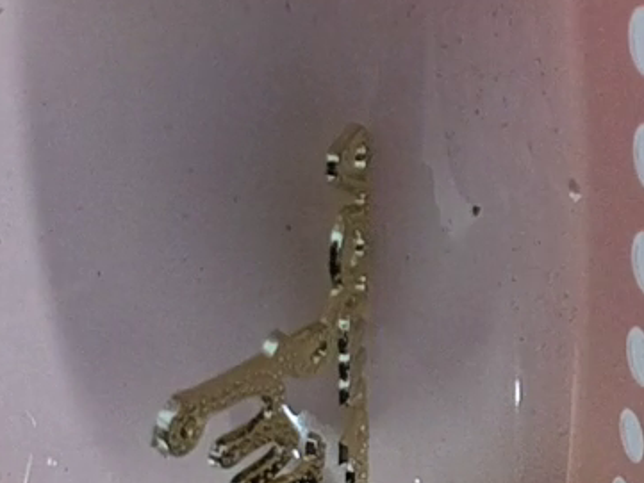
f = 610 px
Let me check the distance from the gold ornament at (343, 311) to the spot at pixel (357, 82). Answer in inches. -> 1.5 in
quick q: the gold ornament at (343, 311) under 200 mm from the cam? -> yes
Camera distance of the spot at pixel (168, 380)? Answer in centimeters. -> 10.7 cm
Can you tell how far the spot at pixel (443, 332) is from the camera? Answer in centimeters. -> 10.2 cm
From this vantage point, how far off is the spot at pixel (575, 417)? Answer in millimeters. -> 107 mm
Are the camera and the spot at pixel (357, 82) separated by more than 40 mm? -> yes
